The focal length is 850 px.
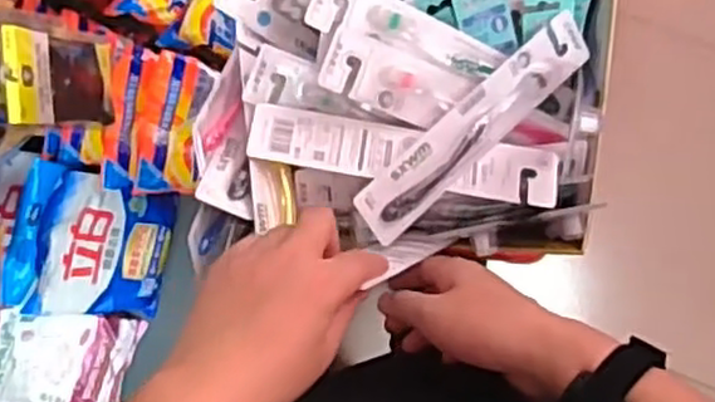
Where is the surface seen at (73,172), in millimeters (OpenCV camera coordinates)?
(-401, -40, 1187)

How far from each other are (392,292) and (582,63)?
275 millimetres

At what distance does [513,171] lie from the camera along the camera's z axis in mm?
675

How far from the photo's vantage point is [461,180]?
0.666 metres

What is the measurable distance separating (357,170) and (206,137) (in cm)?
11.9

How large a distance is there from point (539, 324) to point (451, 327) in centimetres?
5.4

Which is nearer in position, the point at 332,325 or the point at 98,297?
the point at 332,325

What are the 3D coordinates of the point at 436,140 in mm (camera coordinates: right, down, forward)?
(59, -46, 647)

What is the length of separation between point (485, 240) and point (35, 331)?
878mm

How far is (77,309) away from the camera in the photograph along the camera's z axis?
4.166 ft

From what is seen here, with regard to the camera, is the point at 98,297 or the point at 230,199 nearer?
the point at 230,199

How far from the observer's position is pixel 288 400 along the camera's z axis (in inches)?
18.60

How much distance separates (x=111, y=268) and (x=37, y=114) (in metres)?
0.487

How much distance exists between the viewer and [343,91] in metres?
0.652

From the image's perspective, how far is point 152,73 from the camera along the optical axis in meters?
1.200

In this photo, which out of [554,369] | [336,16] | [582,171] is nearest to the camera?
[554,369]

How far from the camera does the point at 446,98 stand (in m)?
0.662

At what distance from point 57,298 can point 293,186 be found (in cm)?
71.3

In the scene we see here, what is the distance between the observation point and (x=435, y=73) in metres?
0.670

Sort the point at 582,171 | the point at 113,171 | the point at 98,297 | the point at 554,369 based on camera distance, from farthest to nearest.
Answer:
the point at 98,297 > the point at 113,171 > the point at 582,171 > the point at 554,369

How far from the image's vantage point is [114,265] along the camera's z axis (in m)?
1.284

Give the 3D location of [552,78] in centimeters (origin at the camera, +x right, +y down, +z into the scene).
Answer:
(15.3, -9.7, 67.9)

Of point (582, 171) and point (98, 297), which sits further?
point (98, 297)
